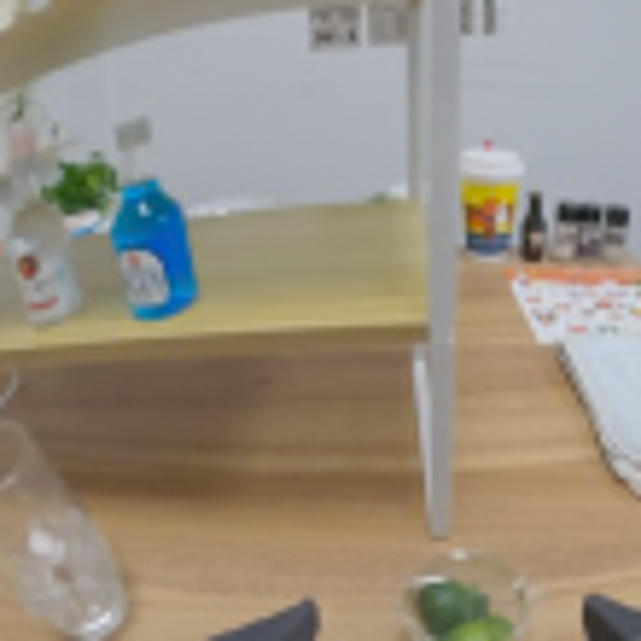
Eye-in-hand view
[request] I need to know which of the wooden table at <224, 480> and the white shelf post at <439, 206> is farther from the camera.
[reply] the wooden table
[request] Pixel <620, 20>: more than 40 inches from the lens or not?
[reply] yes
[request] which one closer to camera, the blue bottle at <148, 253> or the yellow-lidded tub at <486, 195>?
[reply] the blue bottle
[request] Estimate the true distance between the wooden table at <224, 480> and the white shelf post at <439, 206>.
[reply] 10.6 inches
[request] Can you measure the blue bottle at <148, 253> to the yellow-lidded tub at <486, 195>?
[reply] 19.3 inches
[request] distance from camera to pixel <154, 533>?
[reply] 13.0 inches
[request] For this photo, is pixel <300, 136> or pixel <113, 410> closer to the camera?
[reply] pixel <113, 410>
